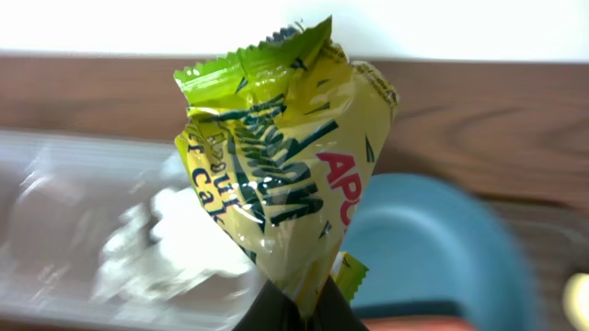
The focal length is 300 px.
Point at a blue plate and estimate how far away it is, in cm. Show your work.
Pixel: (436, 247)
Endpoints: (438, 313), (451, 186)
Size in the image = √((451 − 438)² + (313 − 186)²) = 128 px
Physical size ≈ 11.8 cm
Depth = focal length × physical size ÷ size in the image = 300 × 11.8 ÷ 128 = 27.7 cm
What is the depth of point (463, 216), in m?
0.268
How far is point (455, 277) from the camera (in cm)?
27.9
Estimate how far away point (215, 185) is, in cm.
7.5
